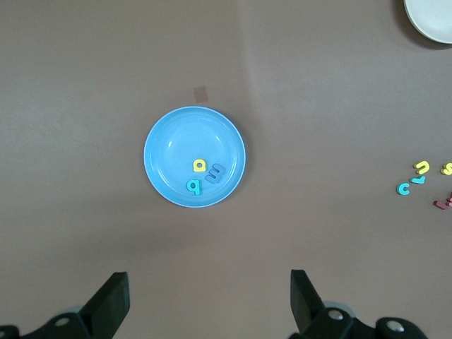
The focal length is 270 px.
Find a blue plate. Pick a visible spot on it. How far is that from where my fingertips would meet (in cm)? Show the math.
Where the fingertips would meet: at (211, 276), depth ≈ 16.4 cm
Blue plate: at (195, 156), depth ≈ 55.0 cm
Forward = object depth - fingertip depth = 55.0 - 16.4 = 38.6 cm
Right of the fingertips ≈ -5.4 cm
Down from the fingertips ≈ -9.5 cm
Distance = √(forward² + right² + down²) = √(38.6² + (-5.4)² + (-9.5)²) = 40.1 cm
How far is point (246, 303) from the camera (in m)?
0.599
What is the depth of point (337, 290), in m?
0.595
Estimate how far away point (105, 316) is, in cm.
12.2
